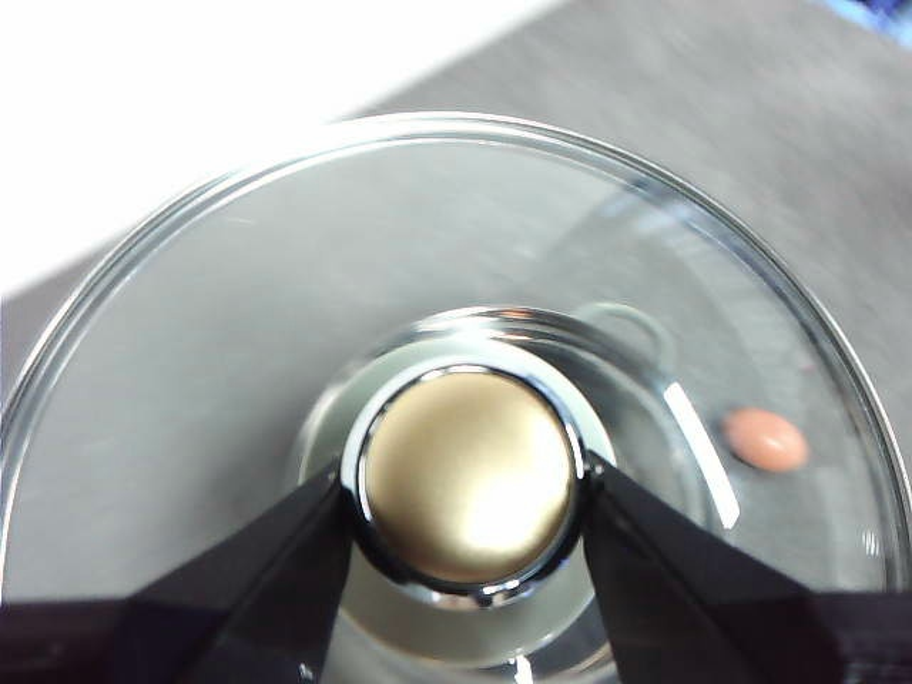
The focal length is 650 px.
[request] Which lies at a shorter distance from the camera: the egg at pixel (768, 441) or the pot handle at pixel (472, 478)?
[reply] pot handle
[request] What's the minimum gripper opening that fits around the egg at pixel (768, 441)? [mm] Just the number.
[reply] 48
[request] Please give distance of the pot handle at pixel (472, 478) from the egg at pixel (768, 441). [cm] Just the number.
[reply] 44.7
